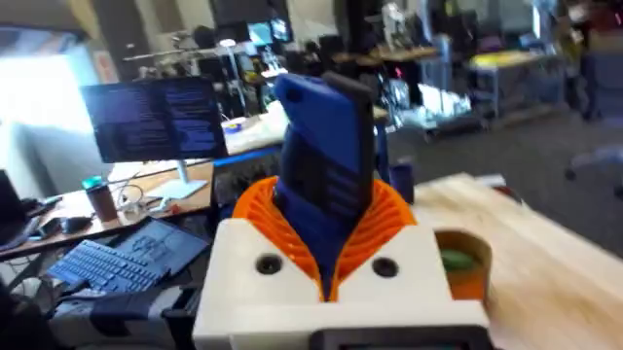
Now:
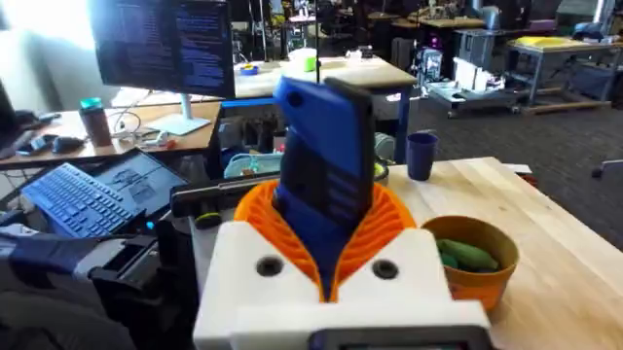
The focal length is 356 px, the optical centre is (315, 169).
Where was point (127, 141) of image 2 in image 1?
[132, 212]
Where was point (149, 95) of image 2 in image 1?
[145, 166]
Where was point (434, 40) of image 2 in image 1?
[398, 72]
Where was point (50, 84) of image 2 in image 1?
[42, 169]
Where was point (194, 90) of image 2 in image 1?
[189, 156]
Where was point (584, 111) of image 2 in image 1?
[547, 117]
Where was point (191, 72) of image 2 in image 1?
[185, 140]
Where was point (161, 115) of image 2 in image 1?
[160, 182]
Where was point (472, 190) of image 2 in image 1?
[451, 205]
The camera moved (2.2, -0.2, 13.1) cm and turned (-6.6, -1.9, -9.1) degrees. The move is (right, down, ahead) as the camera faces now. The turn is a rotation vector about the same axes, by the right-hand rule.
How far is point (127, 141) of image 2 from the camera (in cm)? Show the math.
In image 1: (132, 212)
Lens distortion: small
Corrected for the turn = (132, 212) rotated by (6.6, 1.9, 9.1) degrees = (146, 143)
Disparity in x = 146 − 127 = 19 px
Pixels from centre = 146 − 315 = -169 px
Depth = (focal length × move right − pixels from centre × move ahead) / disparity = (356 × 2.2 − (-169) × 13.1) / 19 = (783.2 − (-2213.9)) / 19 = 2997.1 / 19 = 157.7 cm
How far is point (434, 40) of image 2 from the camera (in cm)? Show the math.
In image 1: (398, 72)
Lens distortion: small
Corrected for the turn = (398, 72) rotated by (6.6, 1.9, 9.1) degrees = (432, 42)
Disparity in x = 432 − 434 = -2 px, too small to triangulate
Depth by eye ≈ 474.5 cm
